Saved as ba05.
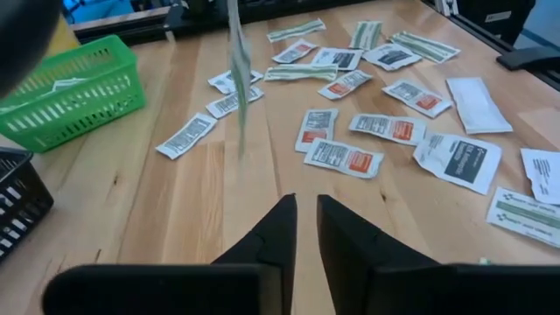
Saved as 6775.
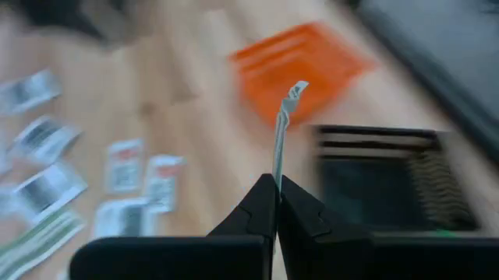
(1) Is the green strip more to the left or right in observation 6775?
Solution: left
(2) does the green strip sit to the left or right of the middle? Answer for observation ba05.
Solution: right
